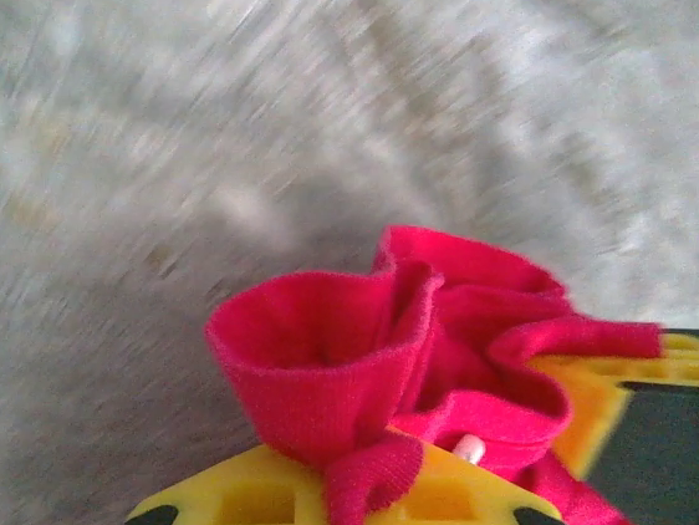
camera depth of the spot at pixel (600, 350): 17 centimetres.
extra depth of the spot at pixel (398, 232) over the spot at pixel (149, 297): 2 centimetres.
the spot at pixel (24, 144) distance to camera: 11 centimetres.
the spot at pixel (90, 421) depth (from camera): 13 centimetres.
